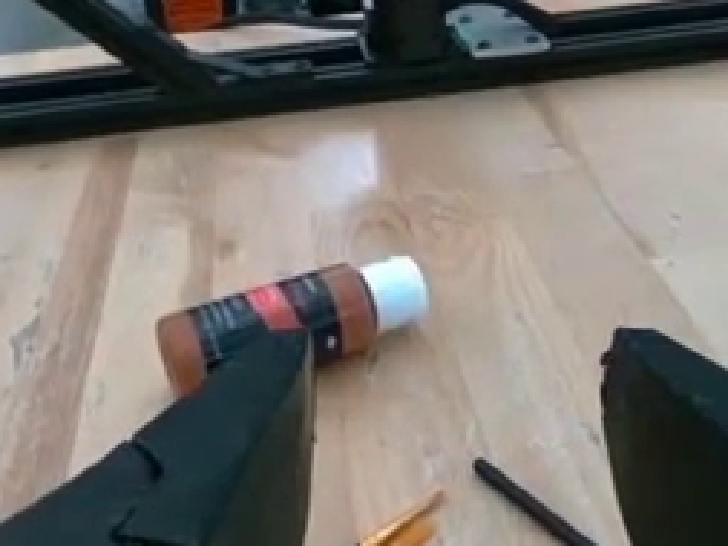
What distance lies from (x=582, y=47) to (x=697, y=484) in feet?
1.721

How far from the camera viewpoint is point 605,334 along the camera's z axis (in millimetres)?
358

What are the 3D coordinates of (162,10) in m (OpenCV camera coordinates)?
(-0.530, -0.693, 2.395)

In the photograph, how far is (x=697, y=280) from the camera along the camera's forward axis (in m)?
0.383

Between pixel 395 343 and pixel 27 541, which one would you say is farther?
pixel 395 343

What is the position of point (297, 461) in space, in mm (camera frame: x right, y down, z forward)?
(-6, 18, 93)

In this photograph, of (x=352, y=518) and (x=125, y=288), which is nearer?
(x=352, y=518)

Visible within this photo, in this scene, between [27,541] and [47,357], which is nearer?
[27,541]

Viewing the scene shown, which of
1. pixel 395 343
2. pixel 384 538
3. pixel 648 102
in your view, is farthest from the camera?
pixel 648 102

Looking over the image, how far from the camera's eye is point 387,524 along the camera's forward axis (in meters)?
0.288

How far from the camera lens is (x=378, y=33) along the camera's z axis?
1.854 feet

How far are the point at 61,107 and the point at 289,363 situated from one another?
1.647 feet

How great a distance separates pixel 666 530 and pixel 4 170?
50.1 cm

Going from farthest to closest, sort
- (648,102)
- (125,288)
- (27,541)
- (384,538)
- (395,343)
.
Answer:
(648,102), (125,288), (395,343), (384,538), (27,541)

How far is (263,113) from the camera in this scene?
563 millimetres

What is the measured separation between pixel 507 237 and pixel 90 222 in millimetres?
208

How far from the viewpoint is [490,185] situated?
46.7cm

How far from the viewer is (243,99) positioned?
55.8 centimetres

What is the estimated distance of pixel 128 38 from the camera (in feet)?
1.747

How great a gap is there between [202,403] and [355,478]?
0.228 meters

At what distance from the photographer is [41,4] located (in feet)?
1.694

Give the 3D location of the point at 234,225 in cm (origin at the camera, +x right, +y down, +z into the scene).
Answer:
(-6.3, -2.4, 45.3)

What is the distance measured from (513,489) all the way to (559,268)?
0.132 metres
